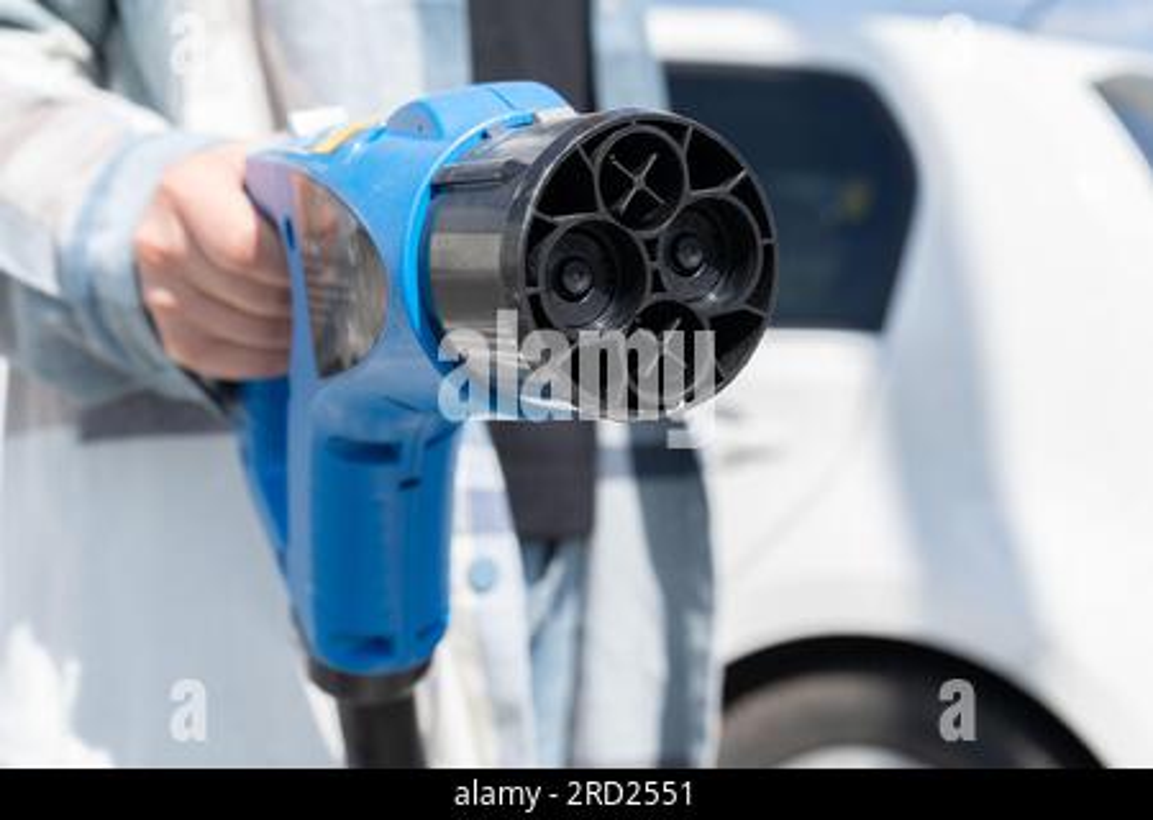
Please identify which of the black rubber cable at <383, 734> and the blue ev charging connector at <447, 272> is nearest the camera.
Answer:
That's the blue ev charging connector.
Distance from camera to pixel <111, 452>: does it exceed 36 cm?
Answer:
yes
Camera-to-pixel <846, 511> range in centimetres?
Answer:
98.5 cm from the camera.
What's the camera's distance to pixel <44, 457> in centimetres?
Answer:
Its depth is about 74.0 cm.
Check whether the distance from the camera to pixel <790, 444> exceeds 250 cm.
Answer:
no
